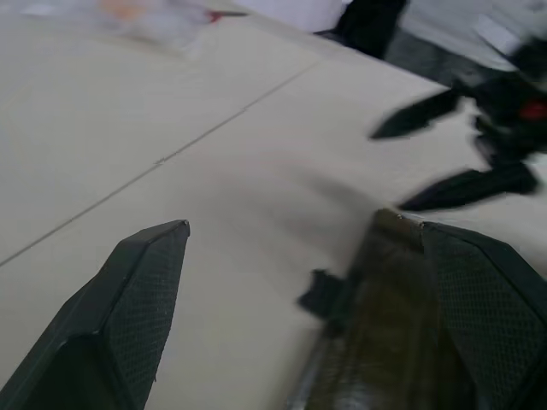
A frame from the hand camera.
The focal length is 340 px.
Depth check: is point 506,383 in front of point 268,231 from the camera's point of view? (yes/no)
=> Yes.
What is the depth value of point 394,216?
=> 0.277 m from the camera.
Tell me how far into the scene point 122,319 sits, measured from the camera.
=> It's roughly 0.061 m from the lens.
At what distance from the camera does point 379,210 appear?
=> Roughly 0.282 m from the viewpoint.
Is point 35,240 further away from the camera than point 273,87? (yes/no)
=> No.
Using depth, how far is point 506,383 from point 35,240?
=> Roughly 0.227 m in a straight line.
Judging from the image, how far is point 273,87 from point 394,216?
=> About 0.245 m.
